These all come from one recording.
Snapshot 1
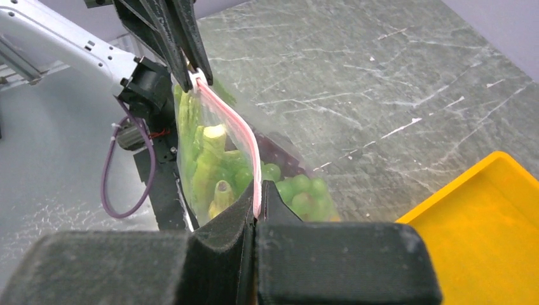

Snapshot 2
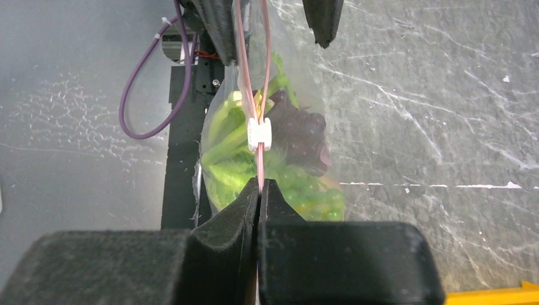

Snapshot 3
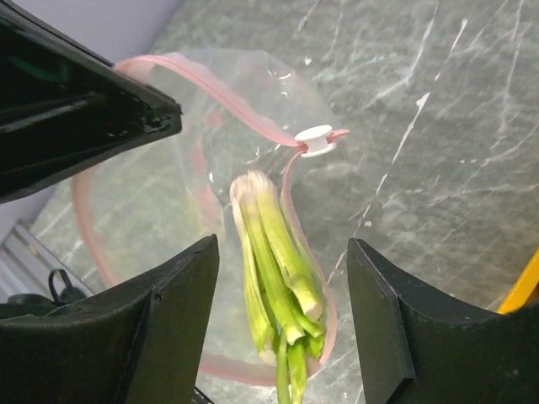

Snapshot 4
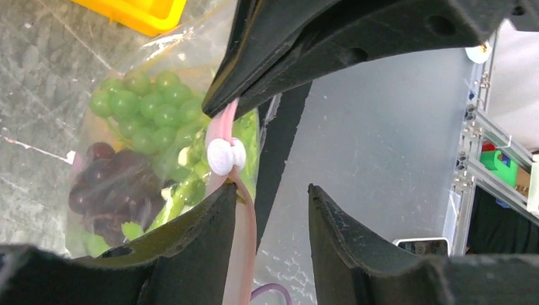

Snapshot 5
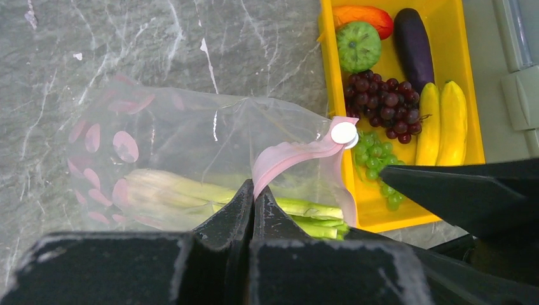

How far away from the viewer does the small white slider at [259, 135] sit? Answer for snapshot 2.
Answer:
about 5.3 inches
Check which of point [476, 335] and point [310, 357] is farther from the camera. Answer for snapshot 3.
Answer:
point [310, 357]
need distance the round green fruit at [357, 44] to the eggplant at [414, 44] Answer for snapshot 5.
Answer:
about 5.3 inches
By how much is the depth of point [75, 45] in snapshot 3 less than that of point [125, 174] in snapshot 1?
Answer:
15.7 inches
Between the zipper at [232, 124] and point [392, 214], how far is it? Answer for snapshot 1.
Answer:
about 16.2 inches
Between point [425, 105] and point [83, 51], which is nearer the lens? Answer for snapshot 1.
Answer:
point [83, 51]
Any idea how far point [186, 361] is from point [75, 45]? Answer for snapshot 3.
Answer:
about 4.6 inches
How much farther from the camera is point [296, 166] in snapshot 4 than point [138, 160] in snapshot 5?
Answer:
3.9 inches
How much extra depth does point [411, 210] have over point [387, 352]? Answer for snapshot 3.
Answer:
about 11.9 inches
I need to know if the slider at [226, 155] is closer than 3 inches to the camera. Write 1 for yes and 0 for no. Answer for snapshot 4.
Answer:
0
